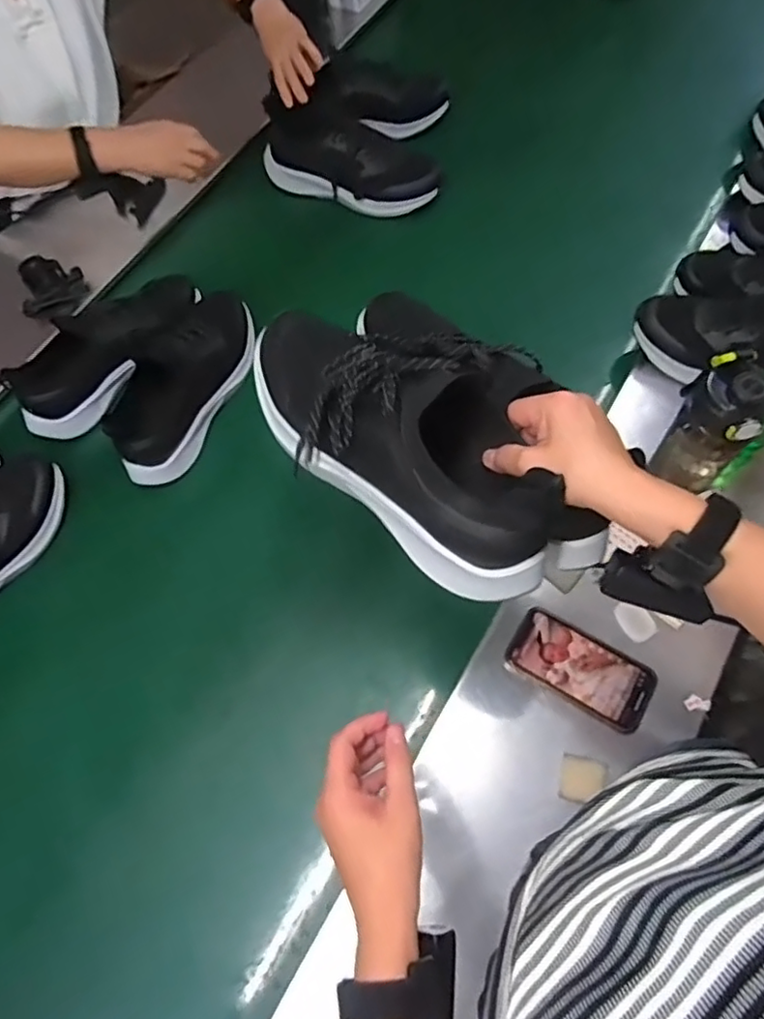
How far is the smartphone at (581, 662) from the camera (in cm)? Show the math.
Opposite edges: (514, 633), (647, 707)
Physical span across the view ≈ 16.7 cm
Span in pixels = sqrt((647 - 514)^2 + (707 - 633)^2) = 152 px
Focal length ≈ 620 px
Distance = focal length * physical span / span in pixels = 620 * 16.7 / 152 = 68.1 cm
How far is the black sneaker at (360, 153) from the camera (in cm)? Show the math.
Opposite edges: (268, 133), (441, 182)
Physical span across the view ≈ 29.3 cm
Span in pixels = sqrt((441 - 268)^2 + (182 - 133)^2) = 180 px
Distance = focal length * physical span / span in pixels = 620 * 29.3 / 180 = 100.9 cm
